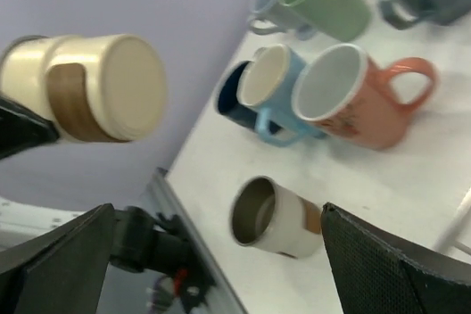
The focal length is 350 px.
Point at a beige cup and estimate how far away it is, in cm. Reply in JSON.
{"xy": [272, 220], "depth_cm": 34.5}
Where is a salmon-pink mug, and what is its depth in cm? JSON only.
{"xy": [350, 109], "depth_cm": 30.0}
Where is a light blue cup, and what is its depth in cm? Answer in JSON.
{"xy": [268, 78], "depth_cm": 42.9}
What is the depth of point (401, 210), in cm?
32.7
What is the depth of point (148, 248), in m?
0.523
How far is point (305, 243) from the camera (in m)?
0.375
